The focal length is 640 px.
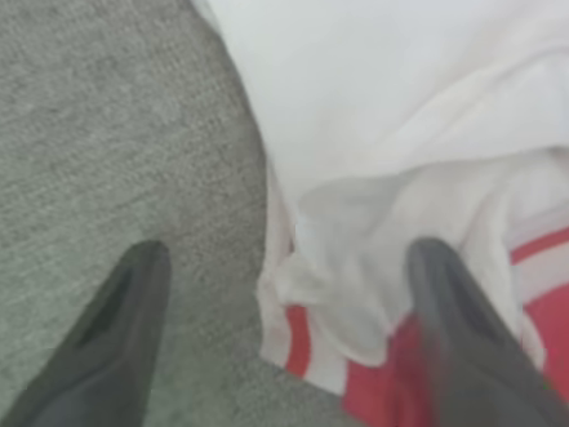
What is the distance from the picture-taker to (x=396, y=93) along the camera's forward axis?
111 millimetres

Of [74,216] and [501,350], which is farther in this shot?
[74,216]

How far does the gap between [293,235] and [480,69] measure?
0.044m

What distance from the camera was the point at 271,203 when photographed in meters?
0.114

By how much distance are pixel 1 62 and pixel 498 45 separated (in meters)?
0.089

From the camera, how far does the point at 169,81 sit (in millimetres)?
117

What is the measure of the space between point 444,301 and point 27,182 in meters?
0.074

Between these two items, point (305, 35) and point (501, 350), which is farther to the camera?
point (305, 35)

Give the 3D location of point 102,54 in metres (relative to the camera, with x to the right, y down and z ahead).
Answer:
(-0.033, -0.029, 0.117)

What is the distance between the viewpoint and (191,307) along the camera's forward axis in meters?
0.113

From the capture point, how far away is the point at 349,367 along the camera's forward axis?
11.3cm

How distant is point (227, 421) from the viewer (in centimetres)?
11.3

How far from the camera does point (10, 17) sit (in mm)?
116

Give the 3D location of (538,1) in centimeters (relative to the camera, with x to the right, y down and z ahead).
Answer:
(4.7, -3.9, 11.3)

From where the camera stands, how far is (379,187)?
10.7 cm

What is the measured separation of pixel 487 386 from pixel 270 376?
4.9 centimetres

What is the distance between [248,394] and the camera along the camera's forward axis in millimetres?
114

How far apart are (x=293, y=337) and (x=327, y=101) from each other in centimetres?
4.2

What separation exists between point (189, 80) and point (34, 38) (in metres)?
0.029

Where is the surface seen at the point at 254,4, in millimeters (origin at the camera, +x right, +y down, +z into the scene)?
(-5, -38, 115)
